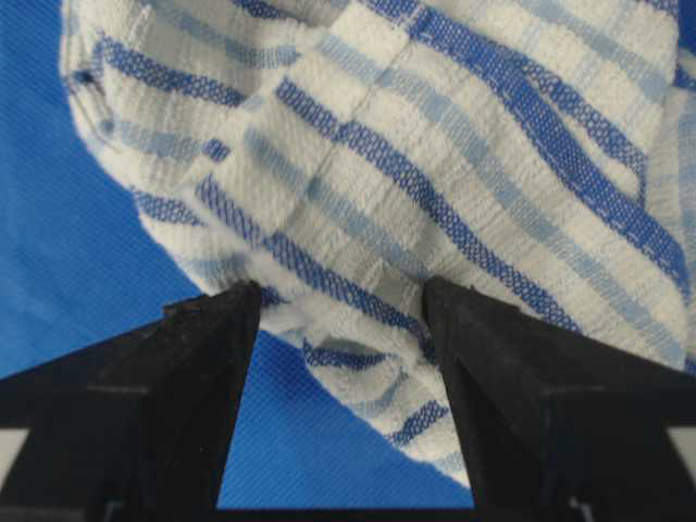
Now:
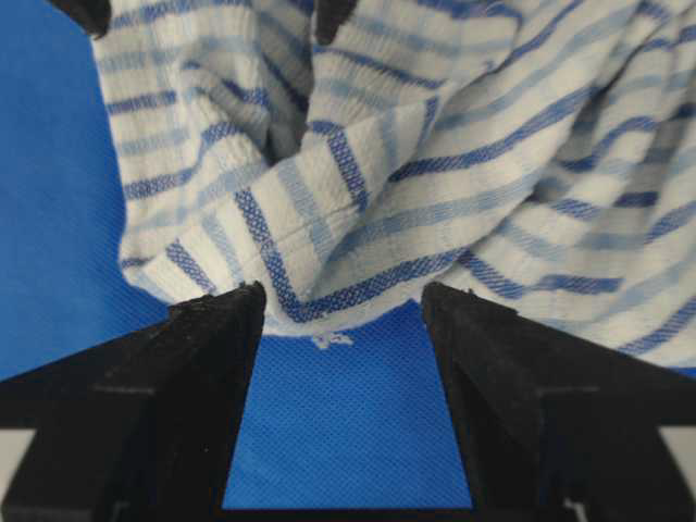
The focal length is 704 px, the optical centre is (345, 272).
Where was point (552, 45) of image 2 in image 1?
out of view
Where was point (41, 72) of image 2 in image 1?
out of view
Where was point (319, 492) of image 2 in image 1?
[90, 336]
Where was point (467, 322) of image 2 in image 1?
on the gripper
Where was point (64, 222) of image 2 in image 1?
out of view
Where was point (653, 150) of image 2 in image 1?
out of view
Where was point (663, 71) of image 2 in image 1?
out of view
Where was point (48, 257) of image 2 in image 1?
out of view
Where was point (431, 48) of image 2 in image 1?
out of view
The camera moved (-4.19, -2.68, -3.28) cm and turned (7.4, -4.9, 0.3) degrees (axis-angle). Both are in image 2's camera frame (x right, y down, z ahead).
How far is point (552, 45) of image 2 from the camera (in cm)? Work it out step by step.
In image 1: out of view, so can't triangulate
Estimated depth ≈ 20.7 cm
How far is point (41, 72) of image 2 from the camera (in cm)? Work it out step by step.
In image 1: out of view, so can't triangulate
Estimated depth ≈ 21.3 cm
